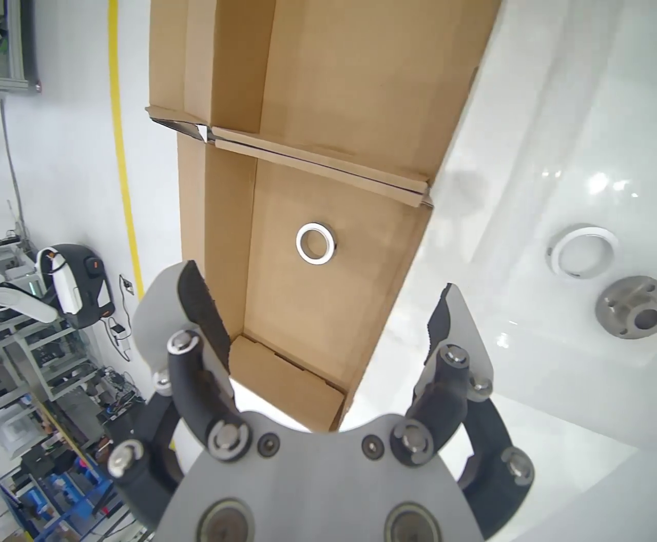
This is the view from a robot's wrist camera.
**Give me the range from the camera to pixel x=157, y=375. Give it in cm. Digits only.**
7.9

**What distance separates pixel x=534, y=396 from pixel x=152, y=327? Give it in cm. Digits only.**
35.1

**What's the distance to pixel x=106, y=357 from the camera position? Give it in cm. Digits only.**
286.0

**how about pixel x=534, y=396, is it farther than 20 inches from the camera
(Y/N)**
N

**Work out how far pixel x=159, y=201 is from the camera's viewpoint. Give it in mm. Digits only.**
1442

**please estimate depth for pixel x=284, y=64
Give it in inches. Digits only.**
9.6

